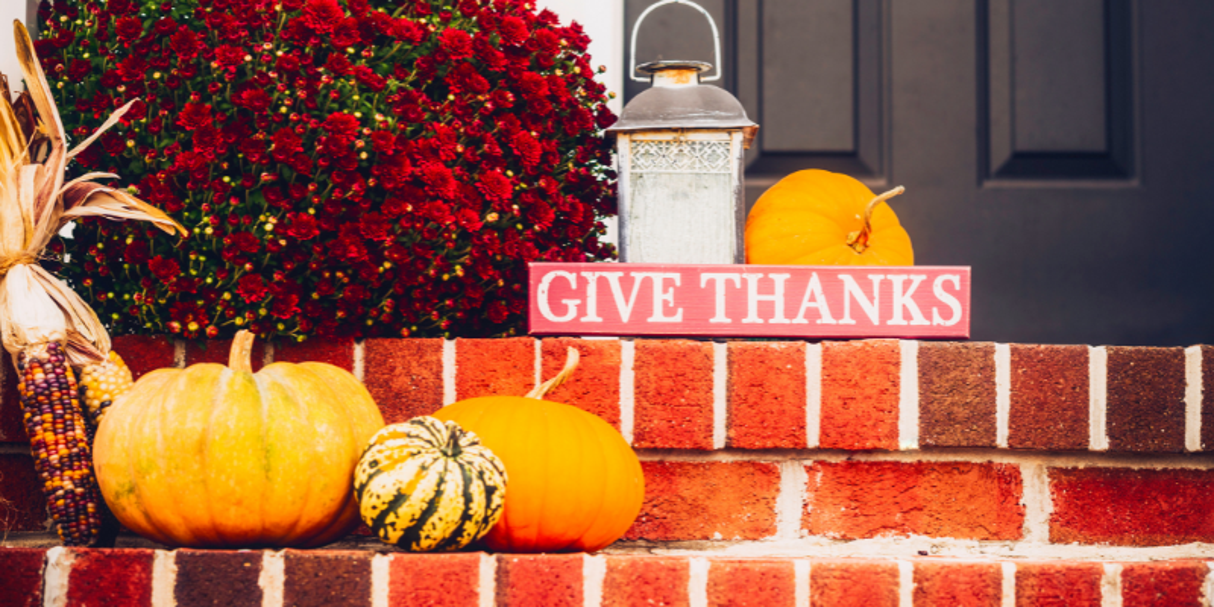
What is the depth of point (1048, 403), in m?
3.00
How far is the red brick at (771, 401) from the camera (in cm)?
300.3
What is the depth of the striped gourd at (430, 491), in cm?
287.8
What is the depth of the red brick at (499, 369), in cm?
303.2
